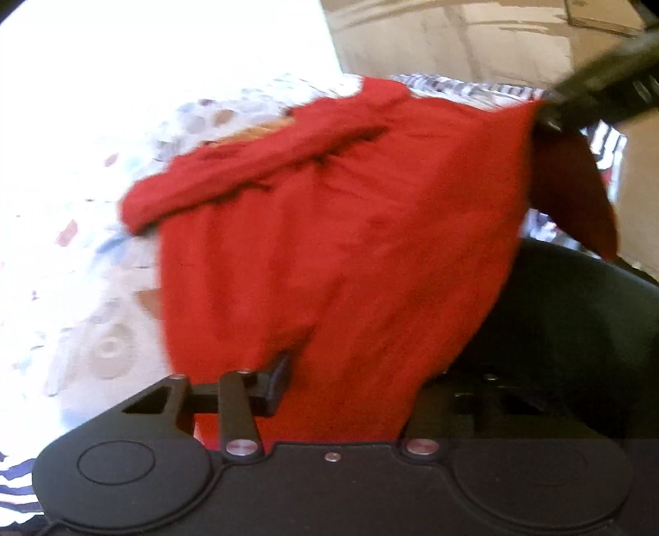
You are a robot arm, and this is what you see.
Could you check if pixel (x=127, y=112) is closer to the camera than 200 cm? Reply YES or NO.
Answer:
YES.
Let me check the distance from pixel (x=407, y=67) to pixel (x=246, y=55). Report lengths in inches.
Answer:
33.0 in.
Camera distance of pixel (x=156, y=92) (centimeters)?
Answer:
113.6 cm.
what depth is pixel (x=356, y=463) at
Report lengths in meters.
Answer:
0.056 m.
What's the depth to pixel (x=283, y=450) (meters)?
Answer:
0.060 m.
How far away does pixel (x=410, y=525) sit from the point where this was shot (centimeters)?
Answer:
4.0 cm.
